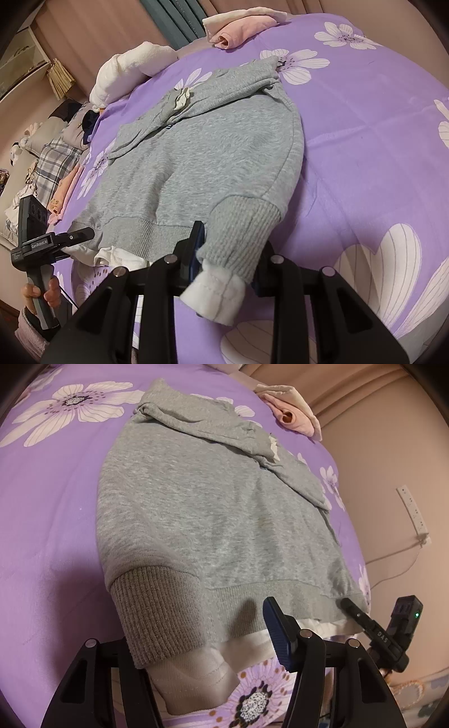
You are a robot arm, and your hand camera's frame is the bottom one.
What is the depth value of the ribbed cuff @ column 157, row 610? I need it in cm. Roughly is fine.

7 centimeters

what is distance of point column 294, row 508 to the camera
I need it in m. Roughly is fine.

0.26 meters

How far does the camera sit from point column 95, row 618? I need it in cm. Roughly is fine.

8 centimeters

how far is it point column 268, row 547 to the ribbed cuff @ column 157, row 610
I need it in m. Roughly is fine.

0.12 meters

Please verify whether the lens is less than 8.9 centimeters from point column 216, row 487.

no

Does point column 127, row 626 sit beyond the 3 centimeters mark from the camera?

yes

